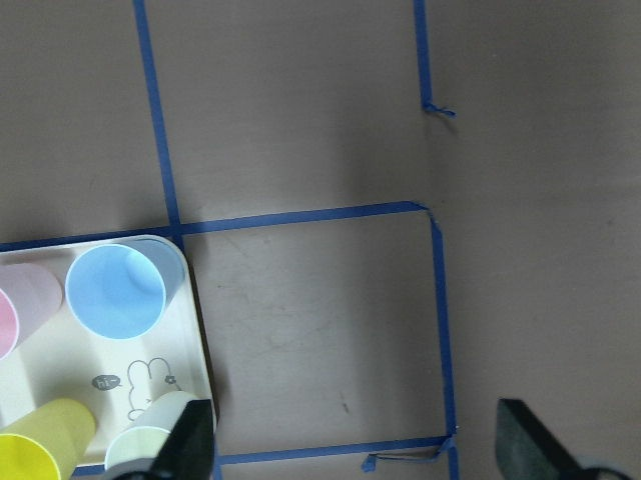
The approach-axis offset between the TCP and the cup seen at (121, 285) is 261 mm.
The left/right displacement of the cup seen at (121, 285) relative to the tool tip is 197 mm left.
